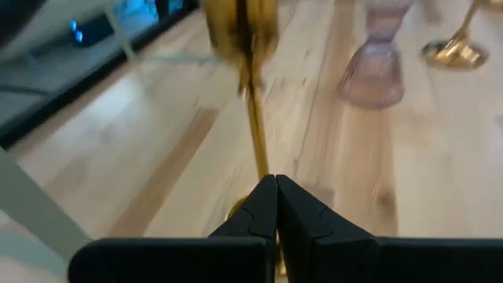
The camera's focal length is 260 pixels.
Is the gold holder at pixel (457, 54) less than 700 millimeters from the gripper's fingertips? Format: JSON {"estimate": true}
